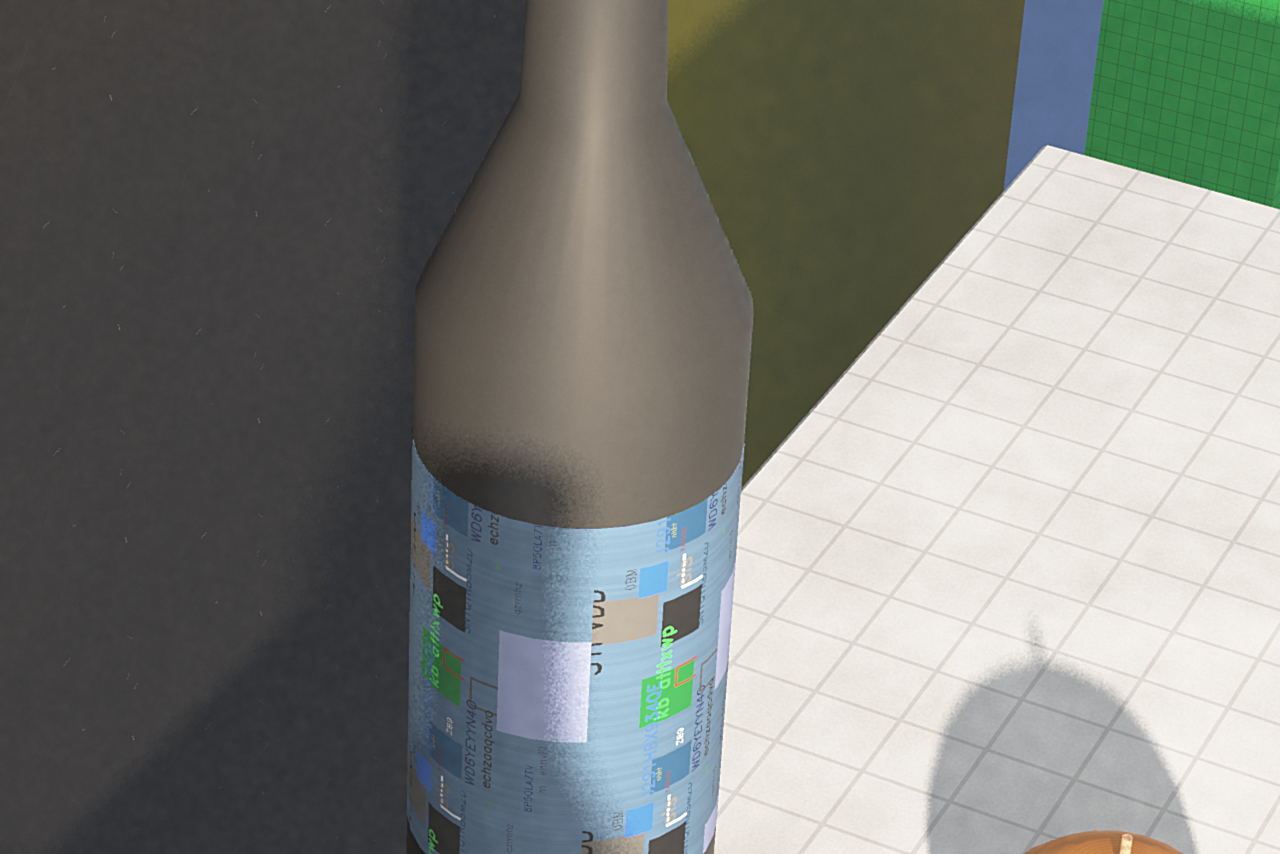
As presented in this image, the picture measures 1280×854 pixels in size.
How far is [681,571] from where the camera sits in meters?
0.860

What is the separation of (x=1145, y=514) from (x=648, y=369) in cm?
33.4

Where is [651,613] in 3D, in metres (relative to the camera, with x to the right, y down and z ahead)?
(0.003, 0.042, 0.861)

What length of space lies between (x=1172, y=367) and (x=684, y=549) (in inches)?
14.63

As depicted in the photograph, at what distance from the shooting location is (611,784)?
885mm

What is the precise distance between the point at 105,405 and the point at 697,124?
0.981 meters

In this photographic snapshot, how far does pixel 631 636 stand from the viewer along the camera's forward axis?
0.863m

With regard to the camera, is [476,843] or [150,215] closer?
[476,843]

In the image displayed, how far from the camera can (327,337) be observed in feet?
4.302

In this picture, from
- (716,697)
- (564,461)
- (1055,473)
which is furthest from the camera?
(1055,473)

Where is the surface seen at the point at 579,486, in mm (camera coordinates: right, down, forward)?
(-13, 13, 837)

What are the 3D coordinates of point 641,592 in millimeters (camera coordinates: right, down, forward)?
(0, 37, 857)

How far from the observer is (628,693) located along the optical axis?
2.859 ft

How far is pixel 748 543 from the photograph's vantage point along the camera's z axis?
1.102 m

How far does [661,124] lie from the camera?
2.696 feet

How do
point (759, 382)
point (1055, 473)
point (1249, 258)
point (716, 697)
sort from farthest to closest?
point (759, 382), point (1249, 258), point (1055, 473), point (716, 697)

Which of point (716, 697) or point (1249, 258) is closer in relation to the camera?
point (716, 697)

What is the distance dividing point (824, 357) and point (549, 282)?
5.359ft

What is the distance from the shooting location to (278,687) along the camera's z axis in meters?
1.357

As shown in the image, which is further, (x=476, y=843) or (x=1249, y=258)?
(x=1249, y=258)

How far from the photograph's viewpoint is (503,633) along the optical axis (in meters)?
0.863

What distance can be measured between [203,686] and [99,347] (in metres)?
0.175

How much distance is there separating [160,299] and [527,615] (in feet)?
1.213
